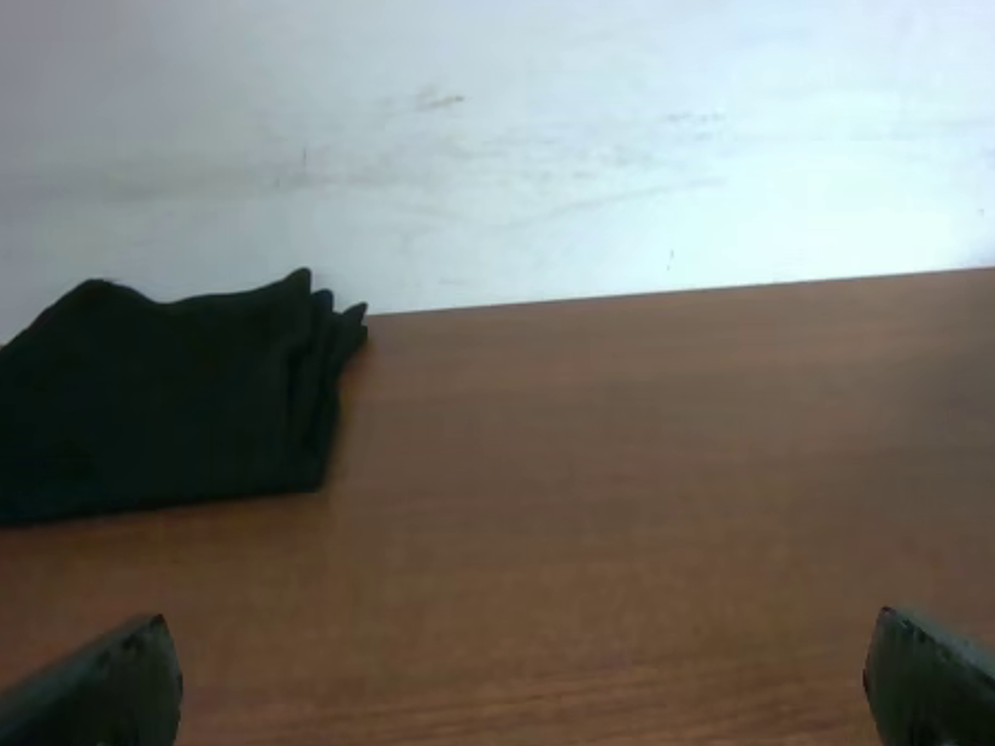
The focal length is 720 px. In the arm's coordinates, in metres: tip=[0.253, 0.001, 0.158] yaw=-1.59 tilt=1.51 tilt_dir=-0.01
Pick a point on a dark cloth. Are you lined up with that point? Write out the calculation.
Dark cloth: at (152, 403)
Spot straight below the gripper: below the image
Gap right in the image ≈ -0.259 m
Gap up in the image ≈ 0.339 m
Image right, in the arm's axes = (cos(yaw), sin(yaw)) = (cos(-1.59), sin(-1.59)) = (-0.019, -1.000)
Image up, in the arm's axes = (-sin(yaw), cos(yaw)) = (1.000, -0.019)
Move = gap right × image right + gap up × image up = -0.259 × (-0.019, -1.000) + 0.339 × (1.000, -0.019) = (0.344, 0.253) m
New position = tip + move = (0.253, 0.001) + (0.344, 0.253) = (0.597, 0.254) m
Length of the move = √(0.344² + 0.253²) = 0.427 m
Lined up (within 0.02 m)? 0.427 ≥ 0.02, so no
